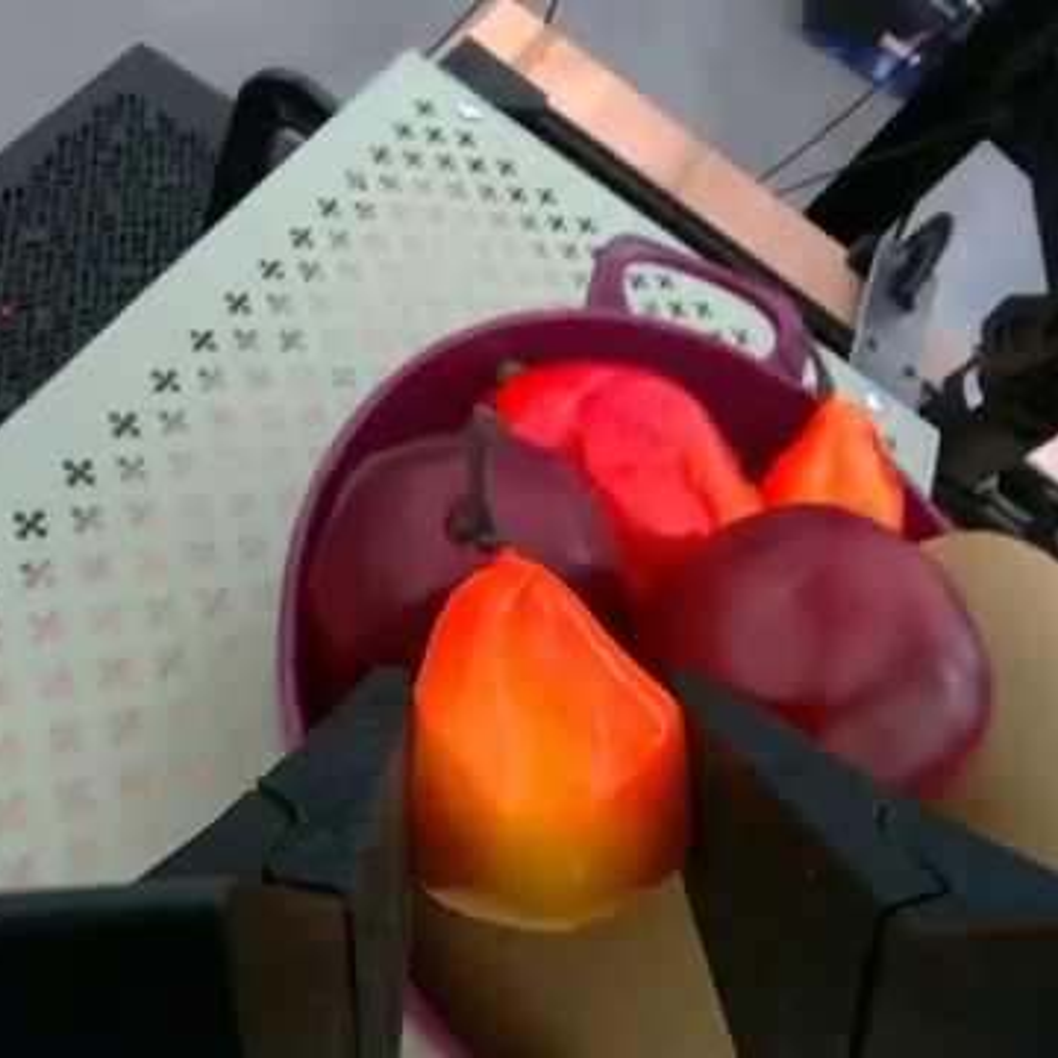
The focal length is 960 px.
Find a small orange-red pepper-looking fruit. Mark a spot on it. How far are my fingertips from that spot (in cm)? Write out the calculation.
Where the fingertips would meet: at (545, 705), depth: about 11.0 cm
Small orange-red pepper-looking fruit: at (551, 783), depth: about 8.8 cm
Forward = object depth - fingertip depth = 8.8 - 11.0 = -2.2 cm
Right of the fingertips: about -0.1 cm
Down from the fingertips: about 0.4 cm
Total distance = sqrt(forward^2 + right^2 + down^2) = sqrt((-2.2)^2 + (-0.1)^2 + 0.4^2) = 2.2 cm
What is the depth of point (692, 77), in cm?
245.0
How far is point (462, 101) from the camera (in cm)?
31.7
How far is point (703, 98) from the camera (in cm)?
242.4
